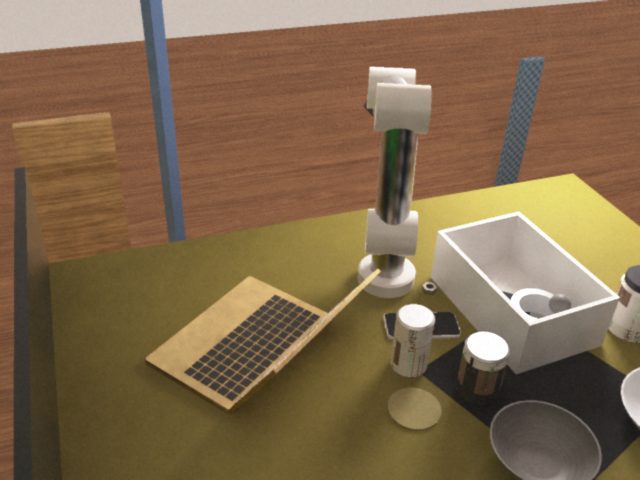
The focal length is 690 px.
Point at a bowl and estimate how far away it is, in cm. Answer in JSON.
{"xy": [544, 443], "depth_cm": 112.7}
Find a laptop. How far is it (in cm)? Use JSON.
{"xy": [242, 342], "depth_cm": 128.4}
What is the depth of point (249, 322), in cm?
132.8
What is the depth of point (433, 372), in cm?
125.4
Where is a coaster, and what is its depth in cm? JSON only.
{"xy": [414, 409], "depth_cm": 117.8}
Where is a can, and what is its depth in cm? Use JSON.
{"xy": [482, 368], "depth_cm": 113.8}
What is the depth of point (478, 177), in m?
3.689
